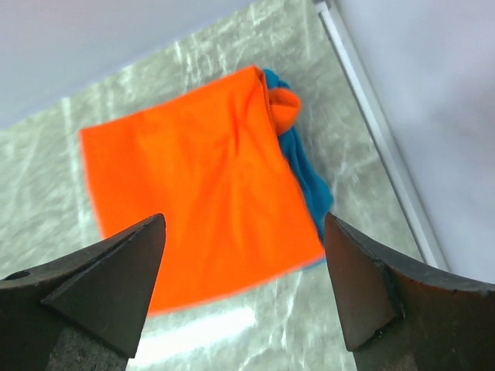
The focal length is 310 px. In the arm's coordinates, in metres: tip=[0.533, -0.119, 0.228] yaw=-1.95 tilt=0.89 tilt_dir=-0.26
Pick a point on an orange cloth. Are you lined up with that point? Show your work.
Orange cloth: pixel (196, 158)
Spot straight below the gripper: (269, 206)
Offset right in the picture ~ -0.068 m
Offset up in the picture ~ 0.044 m
Picture right, in the arm's axes = (cos(yaw), sin(yaw)) = (cos(-1.95), sin(-1.95)) = (-0.370, -0.929)
Picture up, in the arm's axes = (-sin(yaw), cos(yaw)) = (0.929, -0.370)
Move = offset right * picture right + offset up * picture up = -0.068 * (-0.370, -0.929) + 0.044 * (0.929, -0.370) = (0.066, 0.047) m
New position = tip + move = (0.533, -0.119) + (0.066, 0.047) = (0.599, -0.072) m
Length of the move = sqrt(0.066**2 + 0.047**2) = 0.081 m
Lined up (within 0.02 m)? 0.081 >= 0.02, so no
